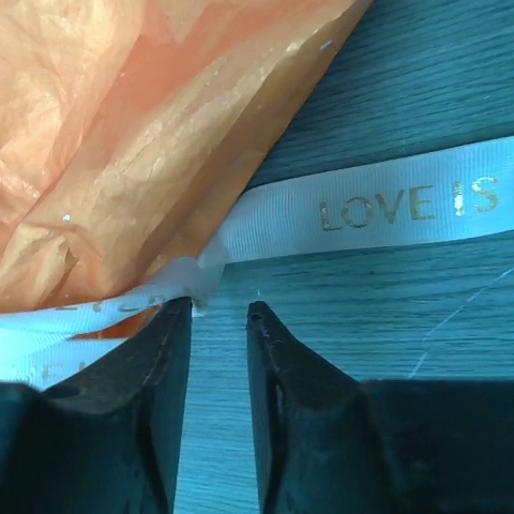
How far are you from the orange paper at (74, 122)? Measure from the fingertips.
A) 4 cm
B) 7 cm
B

